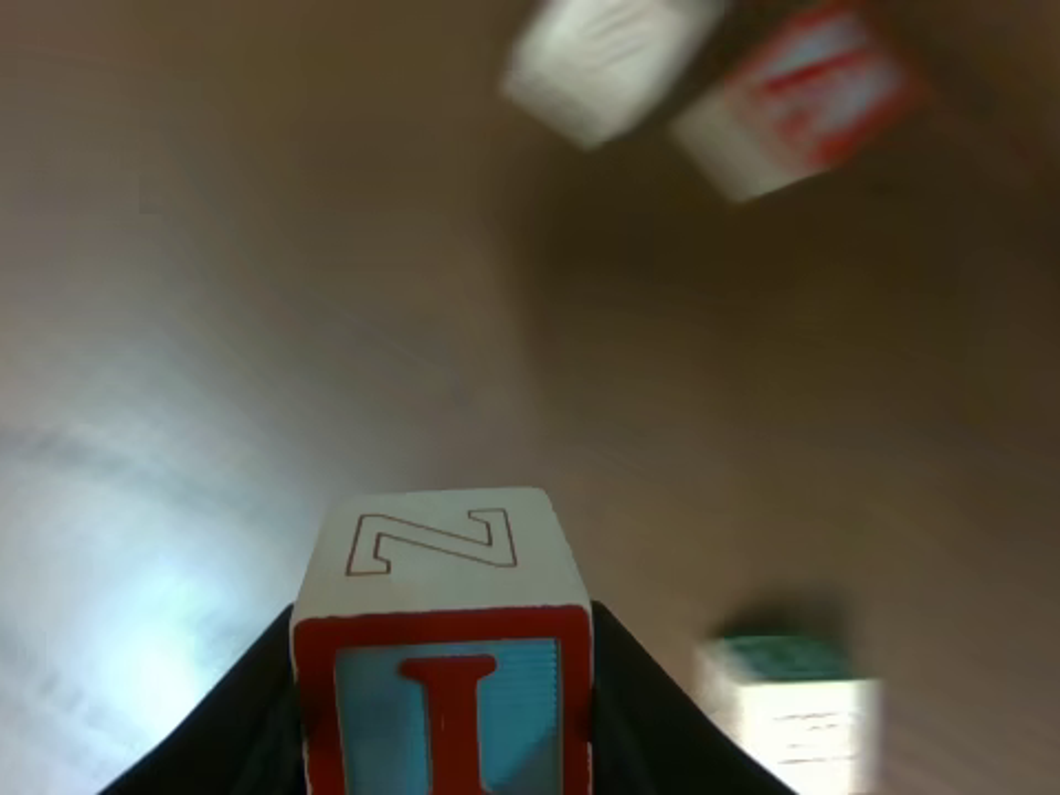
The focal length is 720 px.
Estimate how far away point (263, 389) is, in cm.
20.0
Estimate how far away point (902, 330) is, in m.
0.20
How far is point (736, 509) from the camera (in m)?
0.21
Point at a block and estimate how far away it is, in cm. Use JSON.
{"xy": [438, 621], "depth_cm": 7.5}
